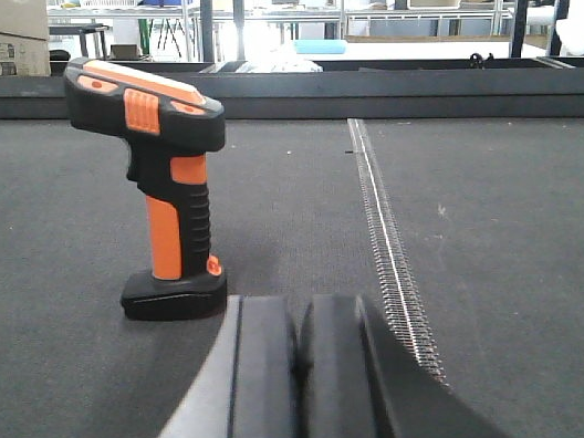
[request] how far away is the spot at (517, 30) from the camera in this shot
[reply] approximately 197.1 cm
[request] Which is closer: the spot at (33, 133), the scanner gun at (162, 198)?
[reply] the scanner gun at (162, 198)
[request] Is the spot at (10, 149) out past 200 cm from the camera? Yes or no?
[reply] no
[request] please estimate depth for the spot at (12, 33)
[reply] approximately 109.1 cm
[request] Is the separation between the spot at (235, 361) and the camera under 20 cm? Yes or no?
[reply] yes
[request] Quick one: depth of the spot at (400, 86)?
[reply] approximately 96.5 cm
